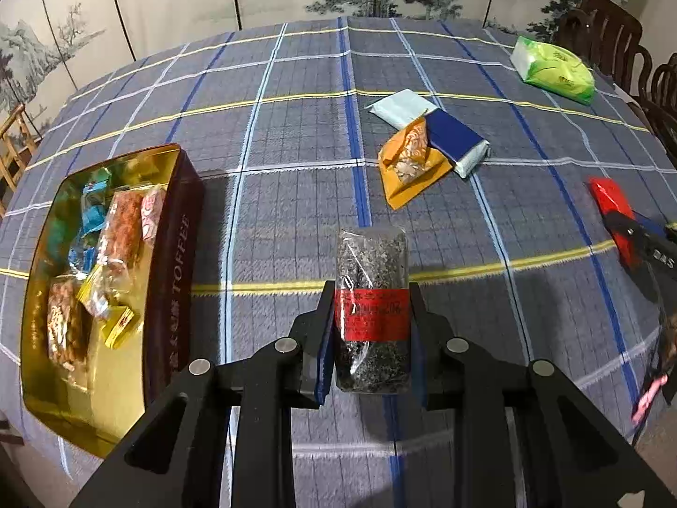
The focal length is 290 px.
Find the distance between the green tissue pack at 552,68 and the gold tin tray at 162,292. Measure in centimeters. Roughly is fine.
53 cm
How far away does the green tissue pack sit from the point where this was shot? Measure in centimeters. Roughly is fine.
34 cm
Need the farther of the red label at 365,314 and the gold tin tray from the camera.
the gold tin tray
